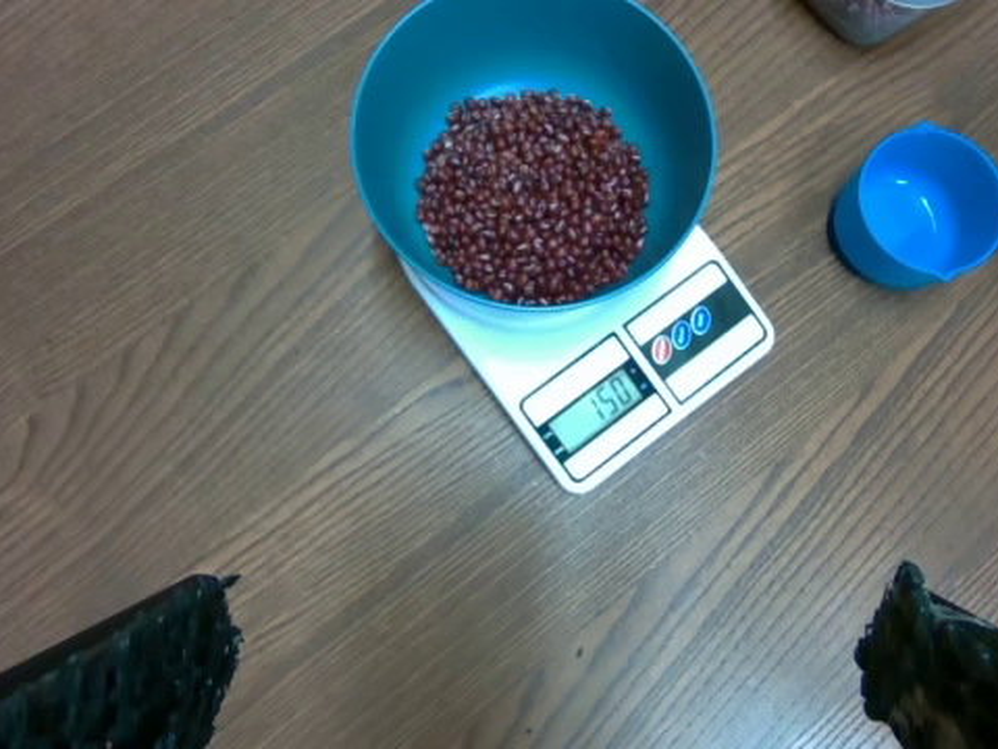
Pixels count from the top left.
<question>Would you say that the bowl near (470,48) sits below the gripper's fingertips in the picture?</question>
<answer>No.</answer>
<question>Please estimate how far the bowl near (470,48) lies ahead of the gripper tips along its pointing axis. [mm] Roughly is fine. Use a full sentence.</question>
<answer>The forward offset of the bowl from the gripper's fingertips along the tool axis is 315 millimeters.</answer>
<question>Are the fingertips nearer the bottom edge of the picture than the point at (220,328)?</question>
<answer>Yes.</answer>
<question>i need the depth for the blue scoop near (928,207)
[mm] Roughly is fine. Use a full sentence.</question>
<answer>Seen from the camera, the blue scoop near (928,207) lies at a depth of 415 millimeters.</answer>
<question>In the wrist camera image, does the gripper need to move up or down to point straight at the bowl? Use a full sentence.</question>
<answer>From the wrist cam's viewpoint, getting the tool on the bowl means going up.</answer>
